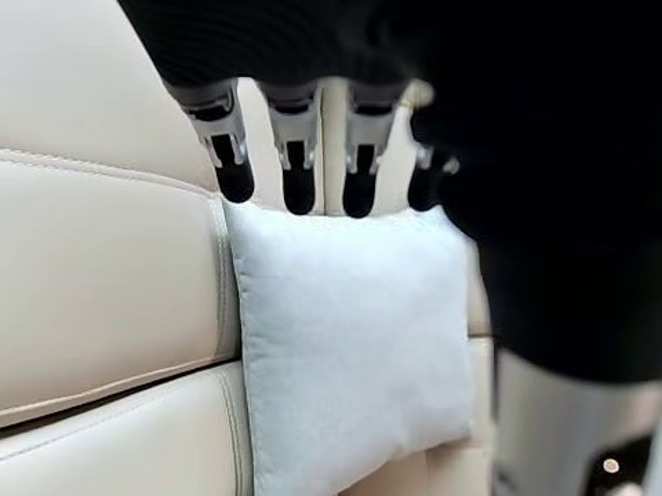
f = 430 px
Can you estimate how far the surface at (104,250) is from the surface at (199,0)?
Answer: around 35.7 centimetres
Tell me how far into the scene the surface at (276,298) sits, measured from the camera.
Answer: around 51.2 centimetres
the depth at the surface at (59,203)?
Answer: around 35.8 centimetres
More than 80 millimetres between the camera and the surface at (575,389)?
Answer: no
